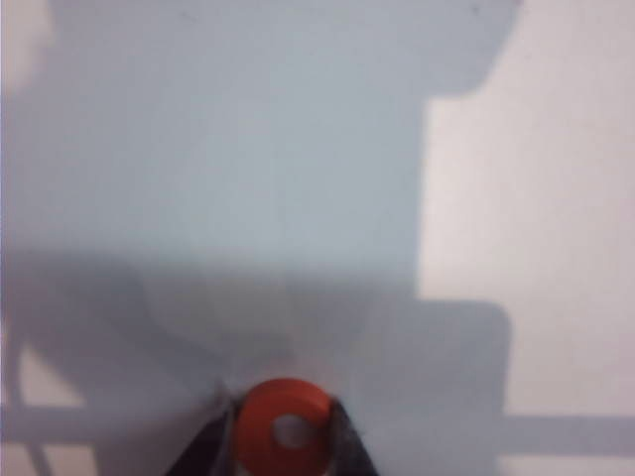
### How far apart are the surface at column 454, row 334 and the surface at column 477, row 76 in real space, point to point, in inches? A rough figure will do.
About 2 in.

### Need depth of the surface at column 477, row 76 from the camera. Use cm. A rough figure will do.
About 8 cm.

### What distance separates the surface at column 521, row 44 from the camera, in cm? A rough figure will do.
About 8 cm.

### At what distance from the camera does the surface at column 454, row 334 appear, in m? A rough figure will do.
About 0.10 m.

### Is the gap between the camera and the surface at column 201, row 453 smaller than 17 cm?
Yes.

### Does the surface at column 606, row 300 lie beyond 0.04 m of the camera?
Yes.

